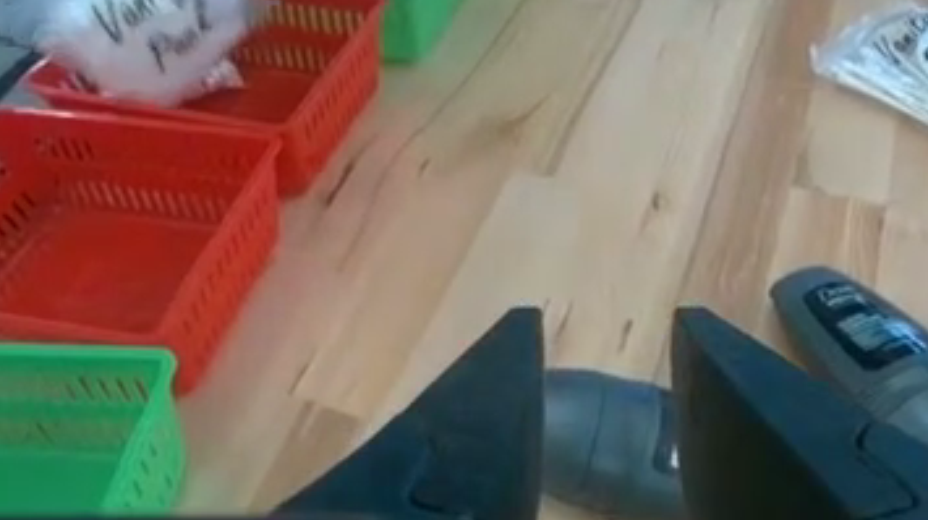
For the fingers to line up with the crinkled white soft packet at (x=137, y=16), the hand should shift 8.3in to the left.
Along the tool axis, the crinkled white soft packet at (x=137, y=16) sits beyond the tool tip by 12.6in.
